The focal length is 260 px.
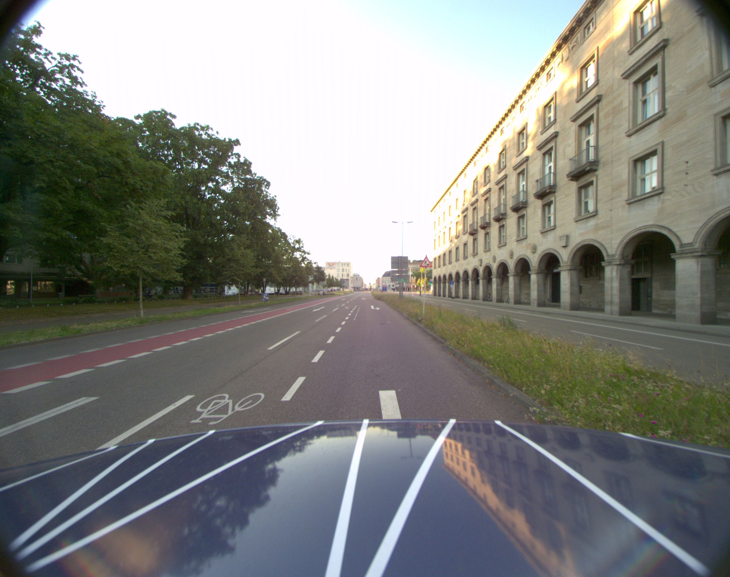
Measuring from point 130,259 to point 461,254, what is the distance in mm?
39239

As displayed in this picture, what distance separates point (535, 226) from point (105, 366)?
27.8 metres

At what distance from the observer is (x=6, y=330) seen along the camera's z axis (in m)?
11.1

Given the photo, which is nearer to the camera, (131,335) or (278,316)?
(131,335)

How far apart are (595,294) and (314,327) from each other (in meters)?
22.6

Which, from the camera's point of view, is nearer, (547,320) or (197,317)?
(547,320)

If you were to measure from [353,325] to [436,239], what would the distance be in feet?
160

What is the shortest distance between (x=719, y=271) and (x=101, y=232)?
3425cm

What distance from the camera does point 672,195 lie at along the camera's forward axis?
1237cm

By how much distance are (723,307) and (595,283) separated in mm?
7581

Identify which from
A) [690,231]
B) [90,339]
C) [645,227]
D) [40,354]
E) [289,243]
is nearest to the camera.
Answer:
[40,354]

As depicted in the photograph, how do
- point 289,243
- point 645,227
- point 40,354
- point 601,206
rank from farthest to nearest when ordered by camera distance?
point 289,243 > point 601,206 > point 645,227 > point 40,354

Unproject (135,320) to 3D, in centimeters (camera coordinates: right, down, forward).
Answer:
(-1274, 159, 1415)

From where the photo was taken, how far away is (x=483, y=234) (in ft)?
108

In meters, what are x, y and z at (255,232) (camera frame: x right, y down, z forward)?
(-12.66, -6.70, 29.18)

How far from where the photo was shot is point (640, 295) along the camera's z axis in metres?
17.7

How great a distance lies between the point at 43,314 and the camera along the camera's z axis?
14.5m

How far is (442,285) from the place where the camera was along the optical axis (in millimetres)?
51483

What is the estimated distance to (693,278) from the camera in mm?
11567

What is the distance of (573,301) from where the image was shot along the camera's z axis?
18.7 metres

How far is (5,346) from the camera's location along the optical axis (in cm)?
779

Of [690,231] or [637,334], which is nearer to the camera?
[637,334]

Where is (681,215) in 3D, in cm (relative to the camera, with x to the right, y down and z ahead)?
(1473, -354, 1200)
